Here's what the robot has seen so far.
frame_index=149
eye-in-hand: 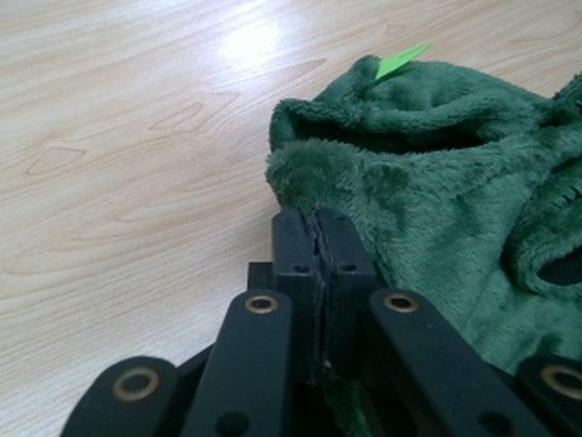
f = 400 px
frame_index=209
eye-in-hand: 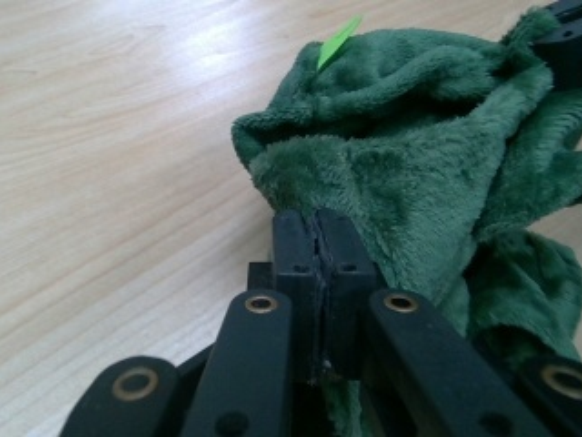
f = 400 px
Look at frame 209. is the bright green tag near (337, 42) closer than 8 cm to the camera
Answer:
No
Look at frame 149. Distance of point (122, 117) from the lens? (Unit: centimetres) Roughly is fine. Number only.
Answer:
23
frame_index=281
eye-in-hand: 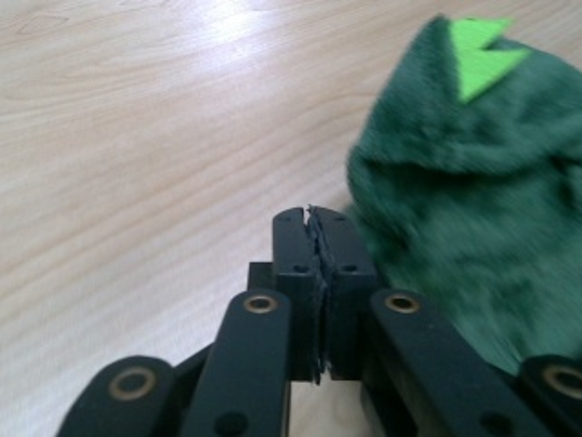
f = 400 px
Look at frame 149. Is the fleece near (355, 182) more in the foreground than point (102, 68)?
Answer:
Yes
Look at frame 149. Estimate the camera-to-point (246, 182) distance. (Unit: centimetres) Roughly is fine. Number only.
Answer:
22
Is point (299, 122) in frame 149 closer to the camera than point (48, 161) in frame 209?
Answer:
Yes
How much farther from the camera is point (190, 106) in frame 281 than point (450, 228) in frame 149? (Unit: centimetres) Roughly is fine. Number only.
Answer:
11
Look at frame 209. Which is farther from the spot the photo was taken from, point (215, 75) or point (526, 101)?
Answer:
point (215, 75)
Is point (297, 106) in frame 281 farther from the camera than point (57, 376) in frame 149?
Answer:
Yes
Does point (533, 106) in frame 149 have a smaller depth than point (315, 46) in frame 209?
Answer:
Yes
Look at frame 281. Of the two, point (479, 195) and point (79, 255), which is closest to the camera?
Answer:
point (479, 195)
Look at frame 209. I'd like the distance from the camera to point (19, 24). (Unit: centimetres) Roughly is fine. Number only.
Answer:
28
